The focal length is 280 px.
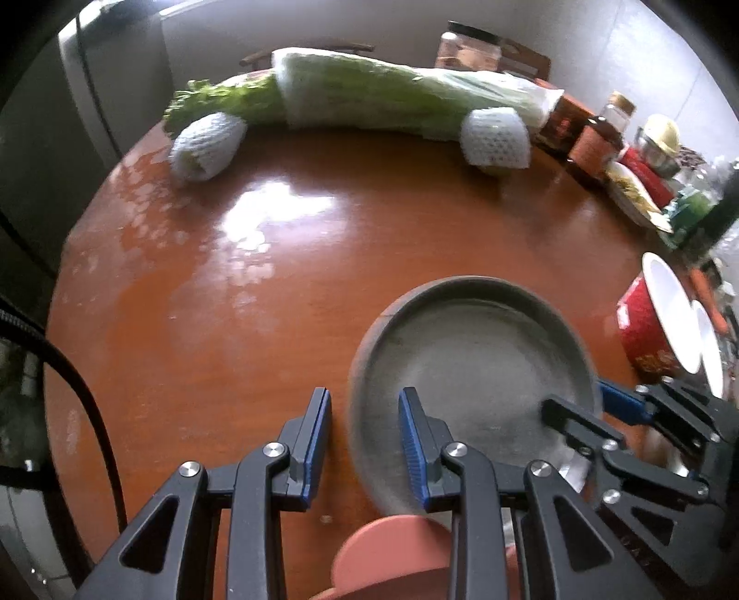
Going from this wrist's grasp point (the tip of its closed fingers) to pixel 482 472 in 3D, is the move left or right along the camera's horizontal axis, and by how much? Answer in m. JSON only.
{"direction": "right", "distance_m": 0.033}

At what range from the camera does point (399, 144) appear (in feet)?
0.755

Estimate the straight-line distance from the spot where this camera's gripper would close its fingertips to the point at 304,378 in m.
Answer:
0.031

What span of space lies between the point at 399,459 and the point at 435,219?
15.7 centimetres

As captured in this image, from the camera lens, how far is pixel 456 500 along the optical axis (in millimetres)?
64

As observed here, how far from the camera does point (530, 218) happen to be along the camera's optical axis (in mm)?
208

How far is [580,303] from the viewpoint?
0.175 m

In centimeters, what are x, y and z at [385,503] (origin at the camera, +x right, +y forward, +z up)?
(0.8, 10.6, -7.9)

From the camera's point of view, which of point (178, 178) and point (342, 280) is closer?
point (342, 280)

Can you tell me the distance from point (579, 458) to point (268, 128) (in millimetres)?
352

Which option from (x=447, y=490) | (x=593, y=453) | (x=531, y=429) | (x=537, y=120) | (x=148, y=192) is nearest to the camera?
(x=447, y=490)

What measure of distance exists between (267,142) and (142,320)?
0.631ft

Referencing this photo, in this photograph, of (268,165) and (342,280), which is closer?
(342,280)

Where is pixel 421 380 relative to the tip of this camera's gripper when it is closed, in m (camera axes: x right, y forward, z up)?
(0.028, 0.008, 0.006)

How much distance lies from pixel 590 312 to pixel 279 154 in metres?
0.291

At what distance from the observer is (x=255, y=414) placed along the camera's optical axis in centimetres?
12.5

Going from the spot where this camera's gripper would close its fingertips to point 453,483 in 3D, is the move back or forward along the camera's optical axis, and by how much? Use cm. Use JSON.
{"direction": "back", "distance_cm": 6.2}

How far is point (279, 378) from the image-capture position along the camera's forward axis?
134 millimetres

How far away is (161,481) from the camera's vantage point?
101 millimetres

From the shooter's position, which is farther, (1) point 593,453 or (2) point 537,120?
(2) point 537,120

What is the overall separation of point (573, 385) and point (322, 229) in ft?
0.612

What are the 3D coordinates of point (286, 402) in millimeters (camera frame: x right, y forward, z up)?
(-39, 129, -38)

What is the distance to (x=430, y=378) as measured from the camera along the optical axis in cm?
13.9

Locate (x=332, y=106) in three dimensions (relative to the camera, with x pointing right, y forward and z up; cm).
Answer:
(-3.0, 19.4, 18.9)

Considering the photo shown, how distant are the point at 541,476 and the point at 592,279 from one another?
0.701ft

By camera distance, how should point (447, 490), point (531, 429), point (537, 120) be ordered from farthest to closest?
point (537, 120), point (531, 429), point (447, 490)

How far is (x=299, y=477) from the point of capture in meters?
0.071
